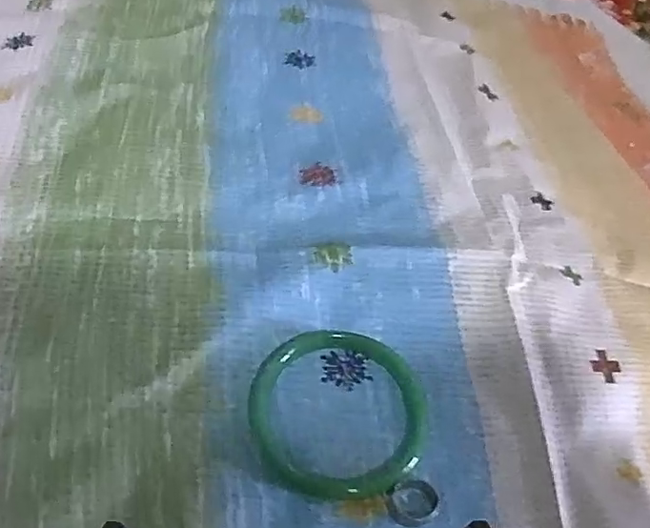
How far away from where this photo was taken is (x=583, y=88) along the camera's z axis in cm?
50.2

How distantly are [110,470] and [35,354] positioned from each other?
0.060 meters

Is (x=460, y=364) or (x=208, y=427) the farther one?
(x=460, y=364)

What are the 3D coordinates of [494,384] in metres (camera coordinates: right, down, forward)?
(0.079, 0.054, 0.260)

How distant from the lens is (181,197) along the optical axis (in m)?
0.288

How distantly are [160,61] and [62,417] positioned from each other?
244 mm

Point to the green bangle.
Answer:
(337,430)

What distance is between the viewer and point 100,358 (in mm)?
224

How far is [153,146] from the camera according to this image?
12.07 inches

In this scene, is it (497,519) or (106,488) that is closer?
(106,488)

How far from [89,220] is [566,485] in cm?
25.6

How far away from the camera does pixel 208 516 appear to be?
19.5 centimetres

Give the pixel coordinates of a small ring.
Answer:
[416,500]

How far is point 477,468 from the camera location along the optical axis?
232mm

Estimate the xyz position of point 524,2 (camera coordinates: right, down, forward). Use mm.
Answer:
(225, -308, 599)

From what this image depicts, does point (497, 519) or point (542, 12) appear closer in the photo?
point (497, 519)

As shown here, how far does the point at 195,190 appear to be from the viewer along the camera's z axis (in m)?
0.294

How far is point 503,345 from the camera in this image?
27.5 cm
